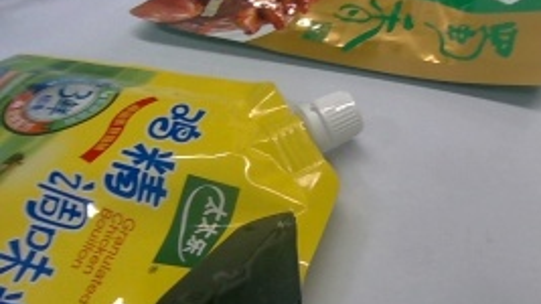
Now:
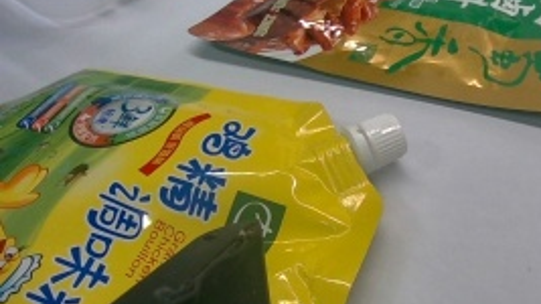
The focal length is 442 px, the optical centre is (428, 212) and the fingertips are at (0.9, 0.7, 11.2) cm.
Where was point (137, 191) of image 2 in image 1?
[79, 179]
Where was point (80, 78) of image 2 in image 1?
[11, 63]
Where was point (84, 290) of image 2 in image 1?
[26, 284]
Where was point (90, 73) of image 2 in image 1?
[22, 59]
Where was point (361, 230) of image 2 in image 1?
[318, 208]
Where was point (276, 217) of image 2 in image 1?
[230, 200]
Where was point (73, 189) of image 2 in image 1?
[8, 179]
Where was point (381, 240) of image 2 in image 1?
[339, 218]
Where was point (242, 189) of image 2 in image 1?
[193, 173]
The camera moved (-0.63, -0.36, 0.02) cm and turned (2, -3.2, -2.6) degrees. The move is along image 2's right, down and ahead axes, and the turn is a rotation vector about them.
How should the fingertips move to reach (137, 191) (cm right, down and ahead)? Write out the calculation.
Match in image 1: (79, 179)
Lens distortion: small
Corrected for the turn = (79, 179) rotated by (-2, 3.2, 2.6) degrees = (120, 181)
Disparity in x = 120 - 137 = -17 px
Pixels from centre = 120 - 428 = -308 px
Depth = (focal length * move right - pixels from centre * move ahead) / disparity = (442 * (-0.63) - (-308) * 0.02) / (-17) = (-278.46 - (-6.16)) / (-17) = -272.3 / (-17) = 16.0 cm
Right of the camera ≈ -10.7 cm
Down from the camera ≈ -0.8 cm
Offset = (right, down, depth) - fingertips = (-10.7, -0.8, 16.0) - (0.9, 0.7, 11.2) = (-11.6, -1.5, 4.8) cm
Between the fingers? no
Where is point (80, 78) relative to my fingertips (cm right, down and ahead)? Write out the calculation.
Match in image 1: (11, 63)
Lens distortion: small, but the parallax is too slight for a reliable depth
Depth by eye ≈ 21.3 cm
Right of the camera ≈ -17.0 cm
Down from the camera ≈ -6.5 cm
Offset = (right, down, depth) - fingertips = (-17.0, -6.5, 21.3) - (0.9, 0.7, 11.2) = (-17.9, -7.2, 10.1) cm
Between the fingers? no
